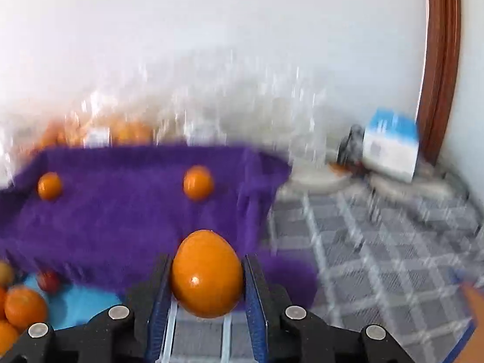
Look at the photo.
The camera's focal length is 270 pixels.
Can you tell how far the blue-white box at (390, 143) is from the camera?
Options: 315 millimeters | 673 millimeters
315 millimeters
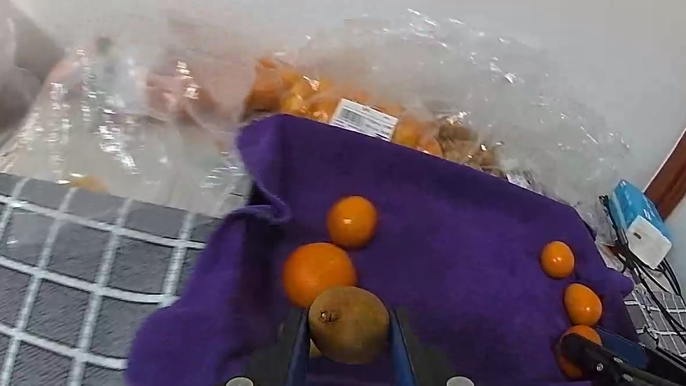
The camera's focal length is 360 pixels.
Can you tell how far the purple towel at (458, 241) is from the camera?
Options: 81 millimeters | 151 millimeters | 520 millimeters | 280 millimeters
280 millimeters
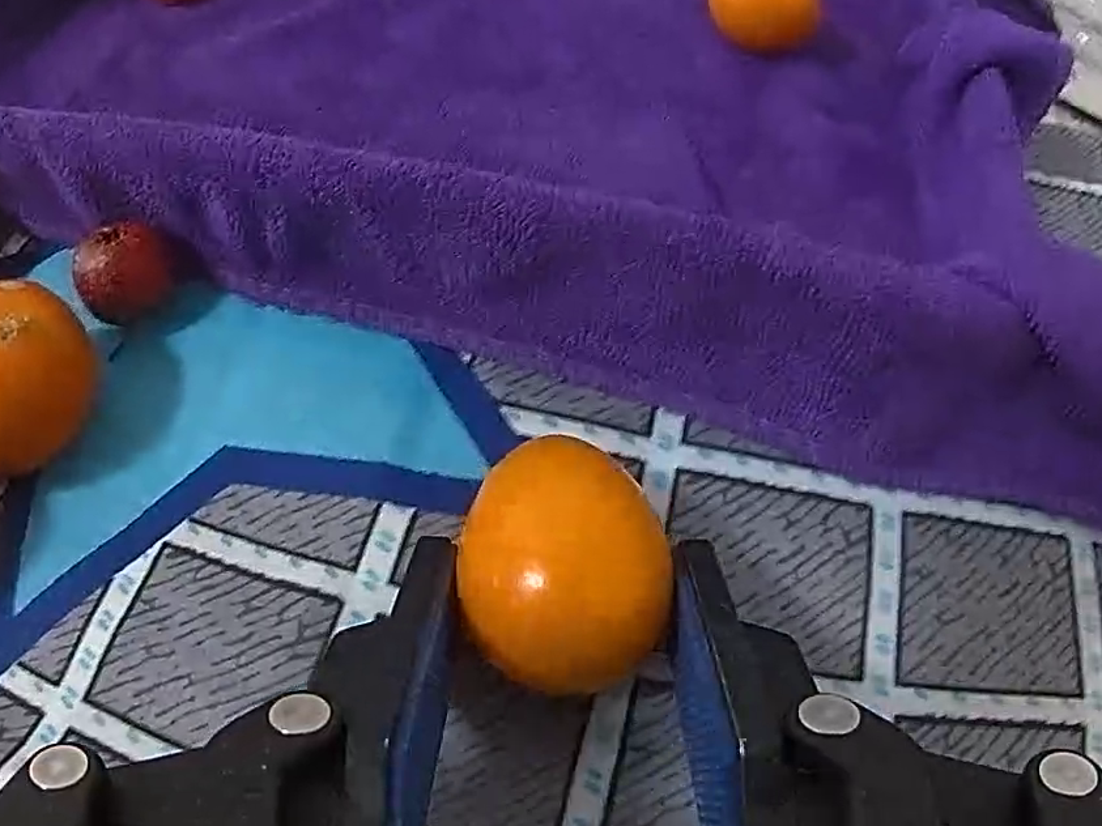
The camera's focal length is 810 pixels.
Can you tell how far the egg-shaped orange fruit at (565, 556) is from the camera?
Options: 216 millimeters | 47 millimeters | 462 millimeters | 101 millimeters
101 millimeters
